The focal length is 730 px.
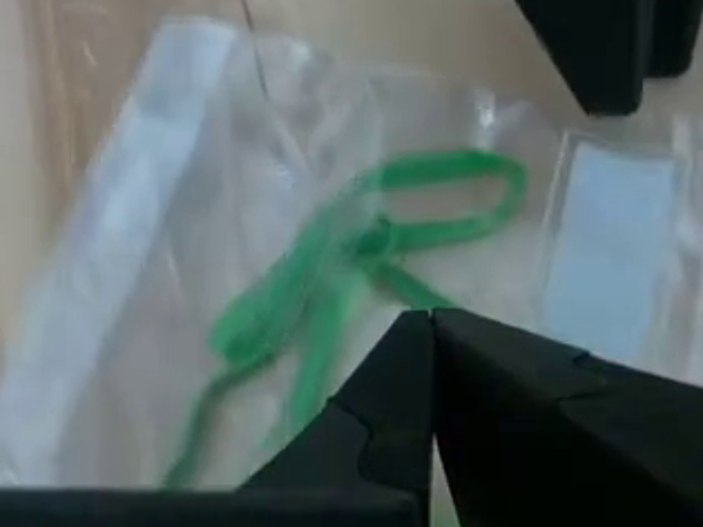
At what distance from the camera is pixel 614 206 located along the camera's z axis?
16.1 cm

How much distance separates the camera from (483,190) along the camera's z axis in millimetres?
166

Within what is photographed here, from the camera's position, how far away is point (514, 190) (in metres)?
0.17

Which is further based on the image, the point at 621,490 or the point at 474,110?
the point at 474,110

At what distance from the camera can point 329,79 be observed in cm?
18.1

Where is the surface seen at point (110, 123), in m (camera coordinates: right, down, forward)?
(-0.062, -0.036, 0.184)

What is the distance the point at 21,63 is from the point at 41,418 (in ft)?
0.32

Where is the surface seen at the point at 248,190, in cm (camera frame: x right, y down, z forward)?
(-2.5, -1.8, 17.3)

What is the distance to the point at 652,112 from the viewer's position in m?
0.17

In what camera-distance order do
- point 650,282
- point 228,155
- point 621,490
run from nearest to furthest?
point 621,490, point 650,282, point 228,155

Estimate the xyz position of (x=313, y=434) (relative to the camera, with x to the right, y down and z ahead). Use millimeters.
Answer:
(-4, 16, 70)

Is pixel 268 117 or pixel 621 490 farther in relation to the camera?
pixel 268 117

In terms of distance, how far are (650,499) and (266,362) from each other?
0.378ft

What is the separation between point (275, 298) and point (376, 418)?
94 mm

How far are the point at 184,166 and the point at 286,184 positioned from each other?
2.7 centimetres

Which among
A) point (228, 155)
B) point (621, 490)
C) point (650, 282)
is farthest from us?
point (228, 155)

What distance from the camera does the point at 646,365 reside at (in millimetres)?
150

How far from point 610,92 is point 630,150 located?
2.0 cm

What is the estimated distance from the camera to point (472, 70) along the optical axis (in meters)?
0.18

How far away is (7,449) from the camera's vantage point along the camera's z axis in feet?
0.53

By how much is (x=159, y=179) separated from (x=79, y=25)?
2.19 inches

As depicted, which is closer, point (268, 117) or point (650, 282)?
point (650, 282)

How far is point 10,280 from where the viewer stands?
0.568 ft
